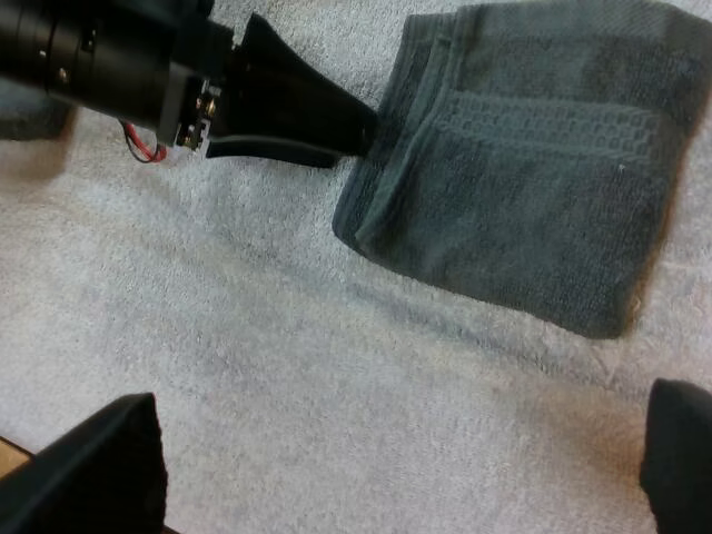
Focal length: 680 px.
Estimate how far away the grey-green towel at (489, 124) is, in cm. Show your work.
Physical size ≈ 16.0 cm
Edges: (388, 89), (672, 187)
Size in the image = √((672 - 388)² + (187 - 89)²) = 300 px
Depth = focal length × physical size / size in the image = 680 × 16.0 / 300 = 36.3 cm
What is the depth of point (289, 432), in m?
0.370
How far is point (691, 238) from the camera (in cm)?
30.4
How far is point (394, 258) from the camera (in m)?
0.359
